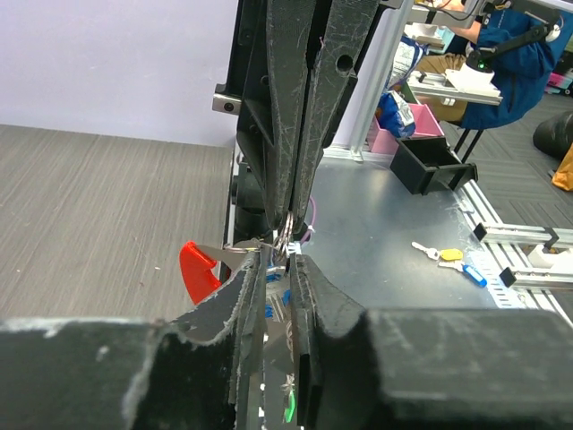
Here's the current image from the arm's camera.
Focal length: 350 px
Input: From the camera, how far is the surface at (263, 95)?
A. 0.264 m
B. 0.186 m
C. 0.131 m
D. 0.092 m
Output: B
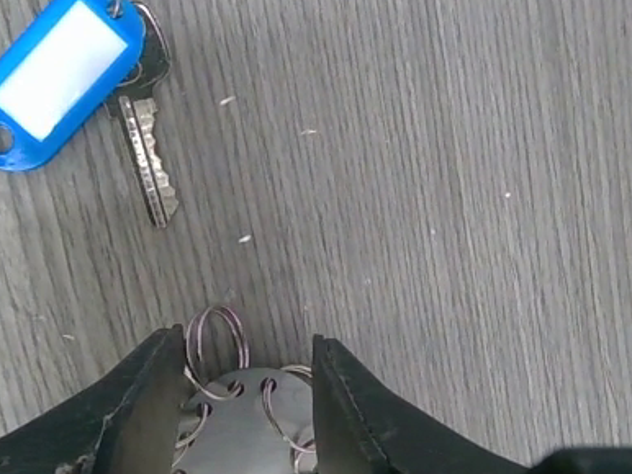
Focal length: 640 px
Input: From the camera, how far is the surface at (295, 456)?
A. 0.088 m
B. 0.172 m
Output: B
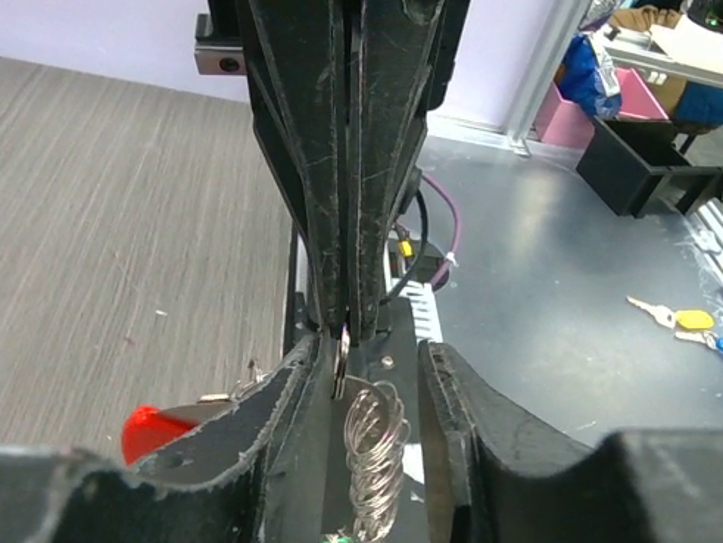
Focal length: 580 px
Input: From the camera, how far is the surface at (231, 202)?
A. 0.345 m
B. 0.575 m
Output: B
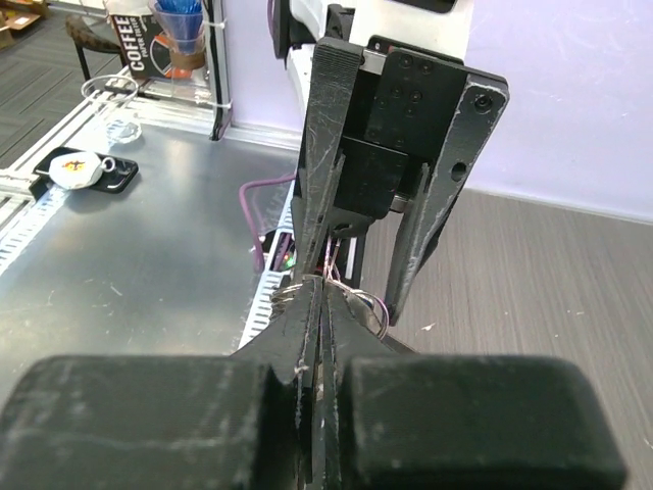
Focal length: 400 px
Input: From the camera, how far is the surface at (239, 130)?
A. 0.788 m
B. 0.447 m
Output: A
